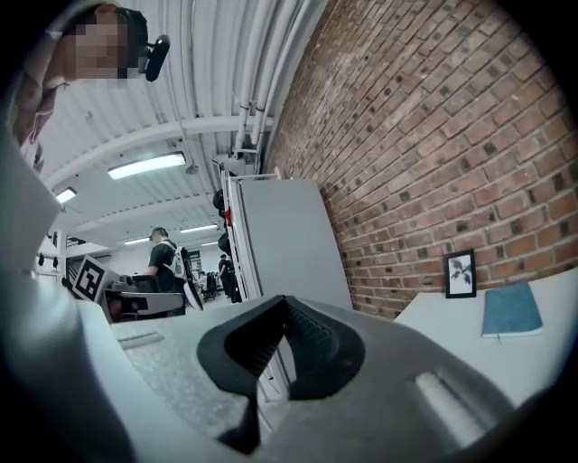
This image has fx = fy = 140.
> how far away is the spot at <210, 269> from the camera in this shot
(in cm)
It's about 473 cm away.
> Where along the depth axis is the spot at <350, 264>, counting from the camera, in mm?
Roughly 785 mm.
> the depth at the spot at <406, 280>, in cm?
The depth is 46 cm.
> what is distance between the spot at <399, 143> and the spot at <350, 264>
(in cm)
About 68 cm apart.
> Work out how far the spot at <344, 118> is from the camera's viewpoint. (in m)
Looks like 0.60 m.
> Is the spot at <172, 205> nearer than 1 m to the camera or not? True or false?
false
